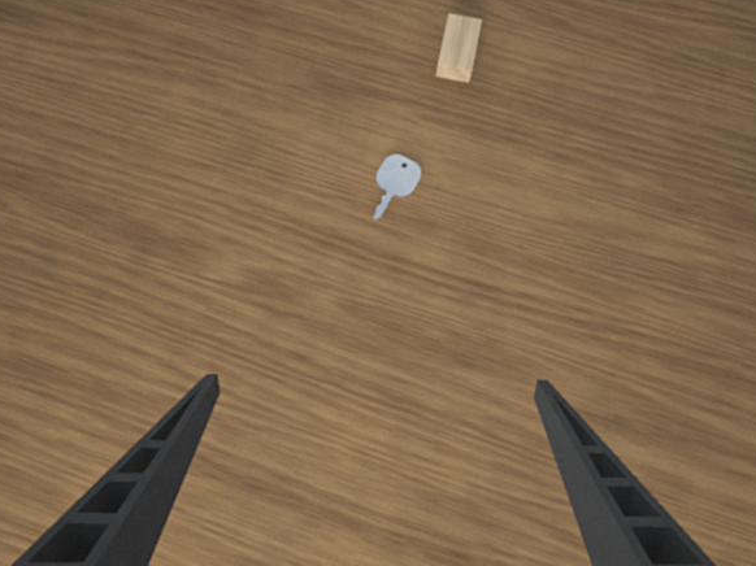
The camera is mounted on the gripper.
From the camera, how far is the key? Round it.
31 centimeters.
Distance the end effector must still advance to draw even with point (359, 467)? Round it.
11 centimeters.
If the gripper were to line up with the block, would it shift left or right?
Right.
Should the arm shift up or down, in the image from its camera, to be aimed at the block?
Up.
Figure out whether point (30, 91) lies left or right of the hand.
Left.
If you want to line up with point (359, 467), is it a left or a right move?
Left.
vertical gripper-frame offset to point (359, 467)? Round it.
Down: 15 centimeters.
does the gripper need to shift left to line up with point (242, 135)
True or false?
True.
